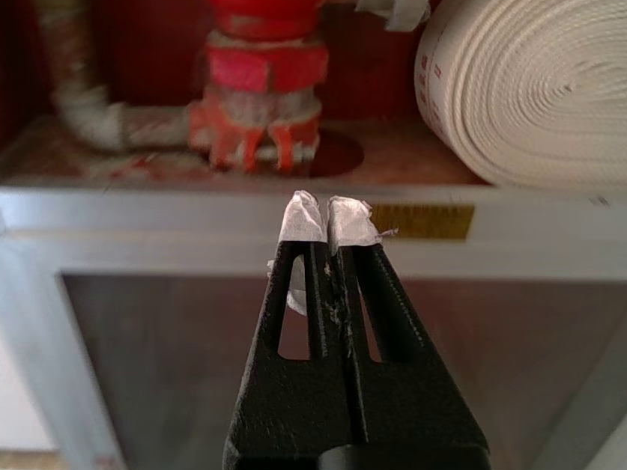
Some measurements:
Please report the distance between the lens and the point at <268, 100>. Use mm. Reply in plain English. Roughly 348mm from the viewpoint.
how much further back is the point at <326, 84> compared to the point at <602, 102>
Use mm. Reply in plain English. It's 102mm farther away.
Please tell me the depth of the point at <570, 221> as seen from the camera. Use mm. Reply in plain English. It's 364mm away.
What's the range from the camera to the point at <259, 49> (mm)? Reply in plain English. 327mm or so.
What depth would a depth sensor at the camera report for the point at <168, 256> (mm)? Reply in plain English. 366mm.
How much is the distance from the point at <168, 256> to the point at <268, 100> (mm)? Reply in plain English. Best guess: 139mm.
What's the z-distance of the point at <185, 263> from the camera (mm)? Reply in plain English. Around 371mm.
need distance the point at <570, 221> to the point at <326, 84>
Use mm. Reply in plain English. Around 238mm.
